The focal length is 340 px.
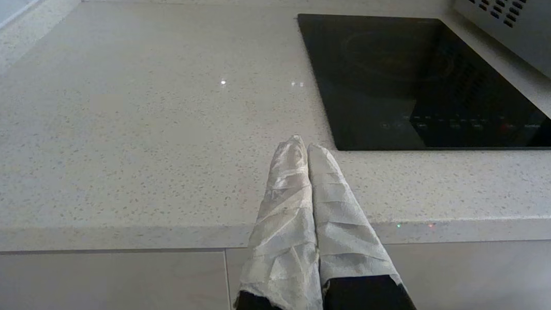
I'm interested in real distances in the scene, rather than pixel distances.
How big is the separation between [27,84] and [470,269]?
61.4cm

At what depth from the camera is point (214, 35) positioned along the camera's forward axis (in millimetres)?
615

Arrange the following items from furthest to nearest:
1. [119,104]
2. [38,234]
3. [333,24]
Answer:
1. [333,24]
2. [119,104]
3. [38,234]

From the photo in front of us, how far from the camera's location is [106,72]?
19.50 inches

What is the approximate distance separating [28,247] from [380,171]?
354 millimetres

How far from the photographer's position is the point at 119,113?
0.42 m

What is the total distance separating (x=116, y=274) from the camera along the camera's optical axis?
0.33m

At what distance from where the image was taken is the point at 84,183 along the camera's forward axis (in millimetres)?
331

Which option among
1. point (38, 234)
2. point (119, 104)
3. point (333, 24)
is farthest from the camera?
point (333, 24)

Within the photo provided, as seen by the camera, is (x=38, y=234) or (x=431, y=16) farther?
(x=431, y=16)

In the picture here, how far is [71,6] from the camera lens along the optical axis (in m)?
0.68

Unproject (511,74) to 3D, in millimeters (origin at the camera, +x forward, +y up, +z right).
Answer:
(560, 133, 390)

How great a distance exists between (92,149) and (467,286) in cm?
46.3

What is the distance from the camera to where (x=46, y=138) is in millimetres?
380

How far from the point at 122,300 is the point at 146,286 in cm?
3.9

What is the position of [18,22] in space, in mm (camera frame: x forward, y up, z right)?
(526, 206, -400)

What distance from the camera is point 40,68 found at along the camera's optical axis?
0.50 meters

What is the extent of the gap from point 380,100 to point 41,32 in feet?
1.88

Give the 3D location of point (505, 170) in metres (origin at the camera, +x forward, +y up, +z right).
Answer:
(0.383, -0.017, 0.262)

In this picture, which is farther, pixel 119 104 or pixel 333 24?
pixel 333 24

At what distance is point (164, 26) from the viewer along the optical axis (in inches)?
25.03

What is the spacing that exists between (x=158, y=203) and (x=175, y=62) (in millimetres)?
291

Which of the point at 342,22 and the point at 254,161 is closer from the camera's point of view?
the point at 254,161
